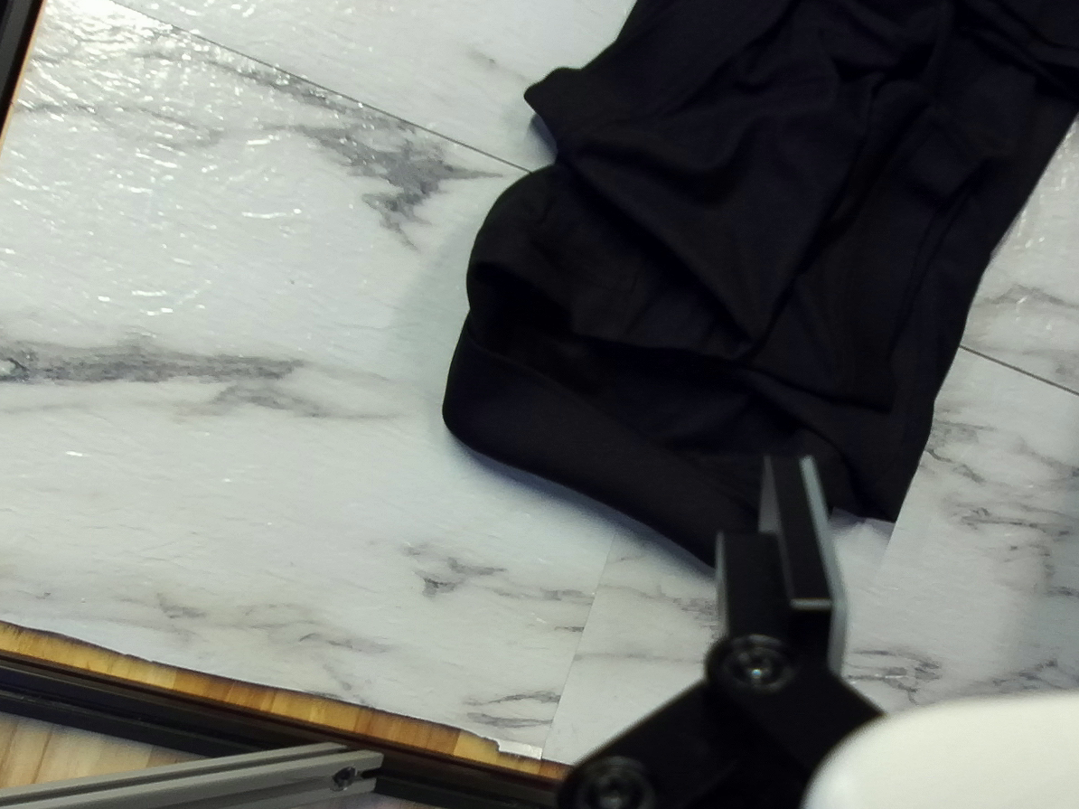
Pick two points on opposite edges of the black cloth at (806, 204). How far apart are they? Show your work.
Actual size: about 24.1 cm
Edge pixels: (544, 79), (974, 285)
Size in pixels = sqrt((974 - 544)^2 + (285 - 79)^2) = 477 px
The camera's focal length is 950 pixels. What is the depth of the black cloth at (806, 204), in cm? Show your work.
Depth = focal length * actual size / size in pixels = 950 * 24.1 / 477 = 48.0 cm
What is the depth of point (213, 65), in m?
0.415
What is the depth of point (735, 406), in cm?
47.4
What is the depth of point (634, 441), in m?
0.465
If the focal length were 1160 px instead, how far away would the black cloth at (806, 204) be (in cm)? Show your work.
Depth = focal length * actual size / size in pixels = 1160 * 24.1 / 477 = 58.6 cm
